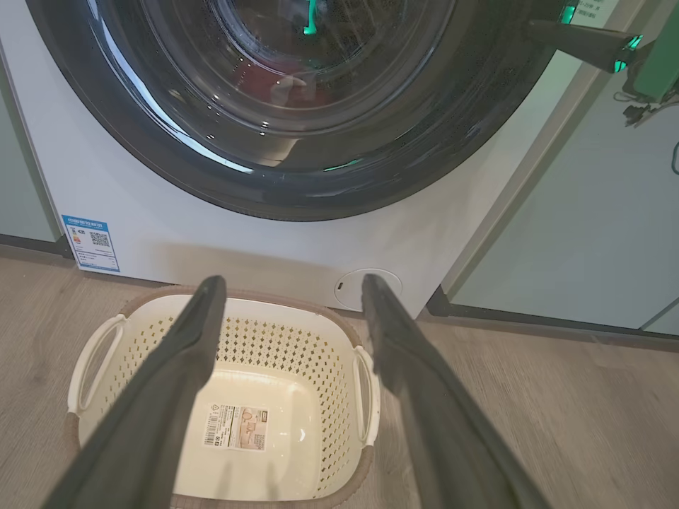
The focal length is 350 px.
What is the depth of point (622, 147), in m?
0.40
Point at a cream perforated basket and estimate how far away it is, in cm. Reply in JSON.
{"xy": [292, 372], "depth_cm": 52.5}
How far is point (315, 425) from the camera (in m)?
0.48
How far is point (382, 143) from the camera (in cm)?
38.2
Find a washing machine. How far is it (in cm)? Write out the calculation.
Location: (260, 129)
Edges: (35, 157), (502, 157)
Span in pixels = 502 − 35 = 467 px
Real span ≈ 58.4 cm
Depth = focal length × real span / span in pixels = 350 × 58.4 / 467 = 43.8 cm
